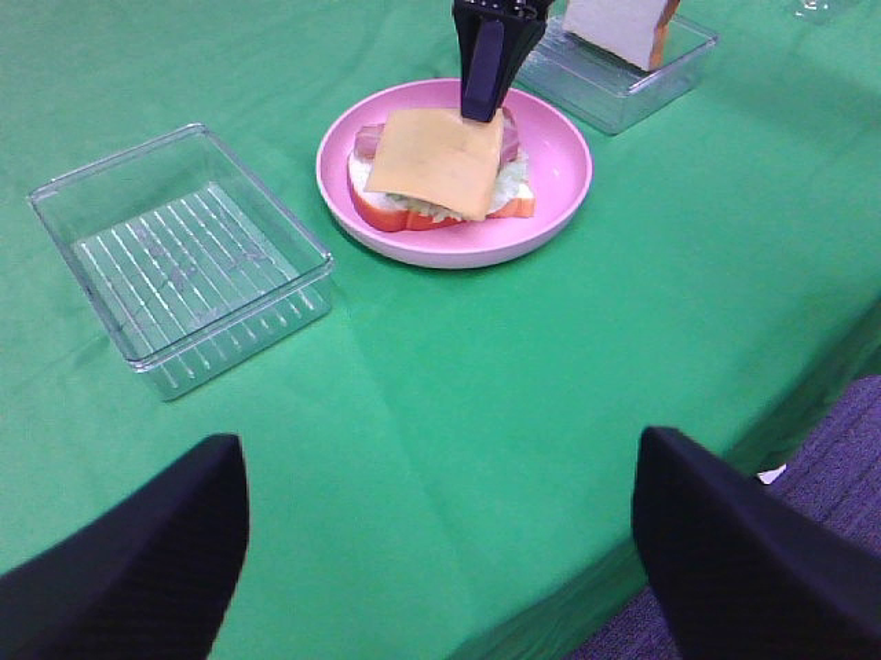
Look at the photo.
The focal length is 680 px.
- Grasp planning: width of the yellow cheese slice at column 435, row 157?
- around 9.3 centimeters
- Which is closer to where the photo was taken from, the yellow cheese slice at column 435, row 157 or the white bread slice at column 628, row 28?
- the yellow cheese slice
